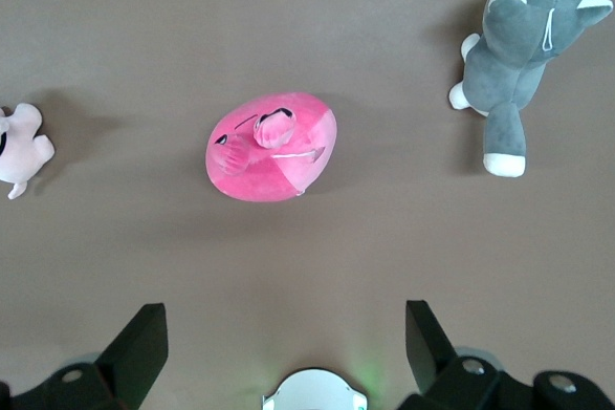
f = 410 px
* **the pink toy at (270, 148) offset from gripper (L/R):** 3 centimetres to the left
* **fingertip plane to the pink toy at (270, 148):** 31 centimetres
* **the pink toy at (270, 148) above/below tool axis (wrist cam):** 4 centimetres up
